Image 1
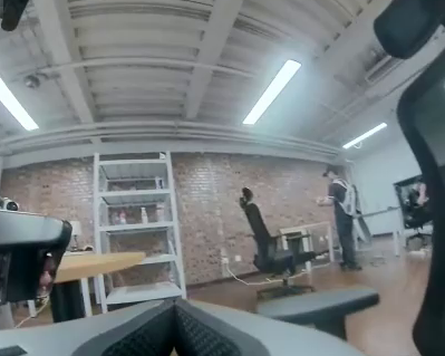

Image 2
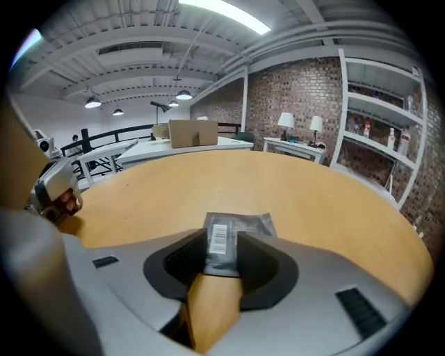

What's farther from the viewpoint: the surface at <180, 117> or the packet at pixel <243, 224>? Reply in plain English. Looks like the surface at <180, 117>.
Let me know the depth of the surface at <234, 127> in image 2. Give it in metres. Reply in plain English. Close to 2.9 meters.
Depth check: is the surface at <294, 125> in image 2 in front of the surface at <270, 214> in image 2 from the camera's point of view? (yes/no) no
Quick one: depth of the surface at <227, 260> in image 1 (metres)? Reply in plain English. It's roughly 2.6 meters from the lens.
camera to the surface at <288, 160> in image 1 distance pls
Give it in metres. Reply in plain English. 4.2 meters from the camera.
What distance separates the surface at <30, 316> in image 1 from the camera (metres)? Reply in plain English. It's 0.7 meters away.
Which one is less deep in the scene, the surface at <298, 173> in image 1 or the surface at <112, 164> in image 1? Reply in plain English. That's the surface at <112, 164> in image 1.
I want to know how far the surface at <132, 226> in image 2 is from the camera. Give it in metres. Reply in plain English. The depth is 0.1 meters.
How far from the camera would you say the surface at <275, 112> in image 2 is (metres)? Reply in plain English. I'd say 1.8 meters.
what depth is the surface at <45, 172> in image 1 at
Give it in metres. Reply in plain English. Maybe 1.8 meters.
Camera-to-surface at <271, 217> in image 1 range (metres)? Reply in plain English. Estimated at 3.3 meters.
